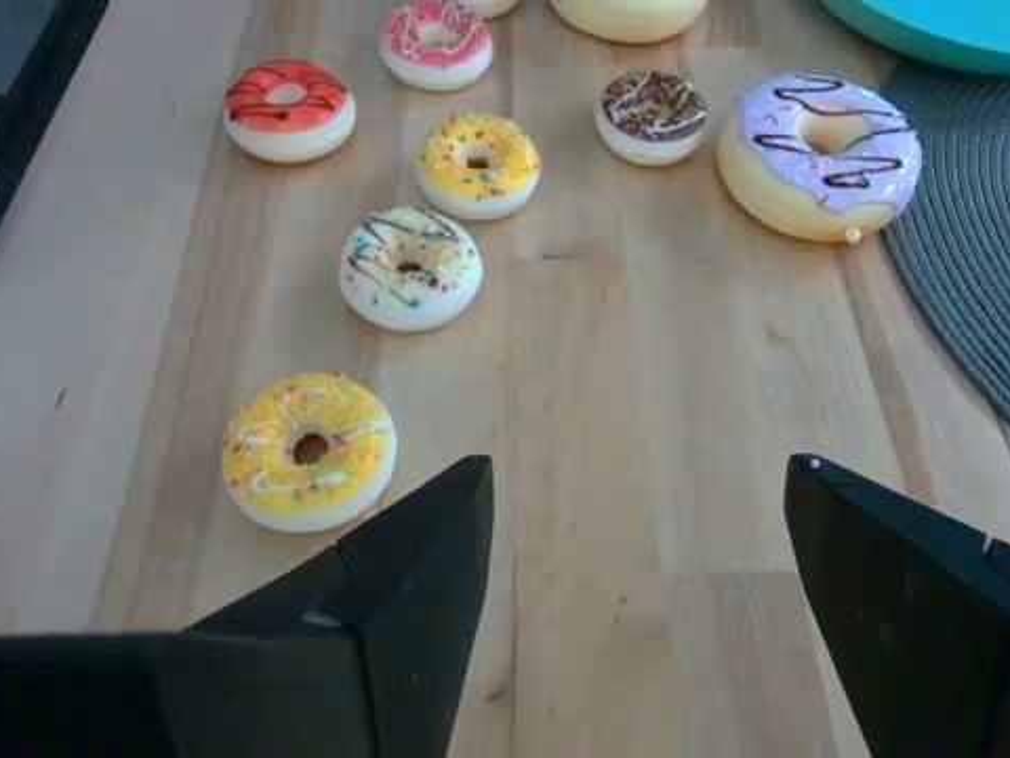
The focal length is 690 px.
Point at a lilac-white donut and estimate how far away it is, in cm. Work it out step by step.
Pixel: (819, 146)
Edge pixels: (723, 131), (913, 186)
Size in the image = sqrt((913 - 723)^2 + (186 - 131)^2) = 198 px
True size: about 7.8 cm
Depth = focal length * true size / size in the image = 690 * 7.8 / 198 = 27.2 cm
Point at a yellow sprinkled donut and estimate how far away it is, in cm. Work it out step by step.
Pixel: (310, 441)
Edge pixels: (224, 453), (394, 453)
Size in the image = 394 - 224 = 170 px
True size: about 4.8 cm
Depth = focal length * true size / size in the image = 690 * 4.8 / 170 = 19.5 cm
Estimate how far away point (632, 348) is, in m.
0.25
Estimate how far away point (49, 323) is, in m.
0.23
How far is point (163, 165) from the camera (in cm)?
27.0
